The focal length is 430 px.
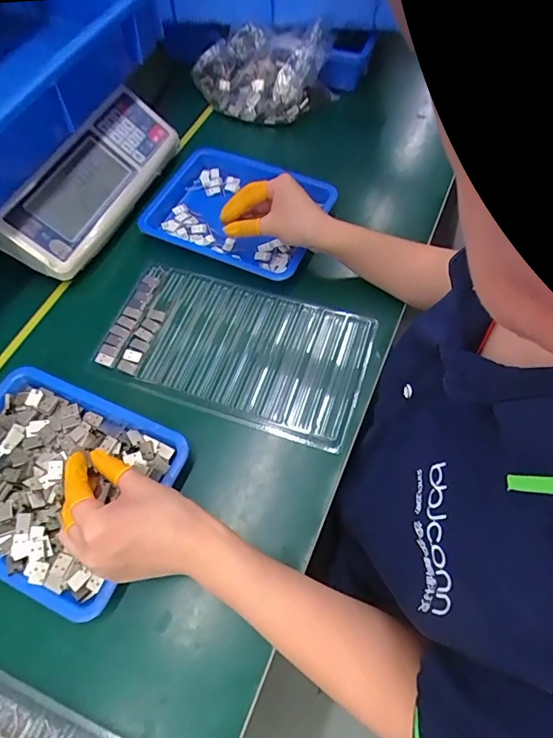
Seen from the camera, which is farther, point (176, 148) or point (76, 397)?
point (176, 148)

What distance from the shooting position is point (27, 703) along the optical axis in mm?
339

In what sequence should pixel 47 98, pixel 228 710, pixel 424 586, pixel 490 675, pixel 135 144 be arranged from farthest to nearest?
pixel 135 144 > pixel 47 98 > pixel 228 710 > pixel 424 586 > pixel 490 675

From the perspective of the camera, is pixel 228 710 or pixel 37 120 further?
pixel 37 120

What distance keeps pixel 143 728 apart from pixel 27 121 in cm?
54.5

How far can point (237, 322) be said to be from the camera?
0.503 metres

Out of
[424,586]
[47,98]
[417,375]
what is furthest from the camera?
[47,98]

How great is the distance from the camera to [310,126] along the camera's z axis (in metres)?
0.665

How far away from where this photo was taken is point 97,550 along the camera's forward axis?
295mm

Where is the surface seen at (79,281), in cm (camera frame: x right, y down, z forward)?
(-24.3, -10.8, 53.3)

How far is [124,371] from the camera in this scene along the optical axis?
1.567 ft

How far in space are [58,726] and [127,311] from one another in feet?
1.258

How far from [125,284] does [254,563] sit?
1.298ft

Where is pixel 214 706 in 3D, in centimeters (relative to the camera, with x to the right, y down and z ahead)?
(-5.0, 26.9, 34.4)

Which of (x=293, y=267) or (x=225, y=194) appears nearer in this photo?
(x=293, y=267)

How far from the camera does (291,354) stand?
0.485 metres

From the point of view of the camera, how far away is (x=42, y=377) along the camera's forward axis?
1.492 feet

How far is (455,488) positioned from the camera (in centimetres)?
22.9

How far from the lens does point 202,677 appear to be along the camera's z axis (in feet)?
1.162

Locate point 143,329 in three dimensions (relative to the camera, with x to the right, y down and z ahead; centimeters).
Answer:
(-15.3, -4.6, 49.9)

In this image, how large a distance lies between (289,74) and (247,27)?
8.0cm

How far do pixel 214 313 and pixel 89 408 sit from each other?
0.172m

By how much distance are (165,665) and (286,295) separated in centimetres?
38.4
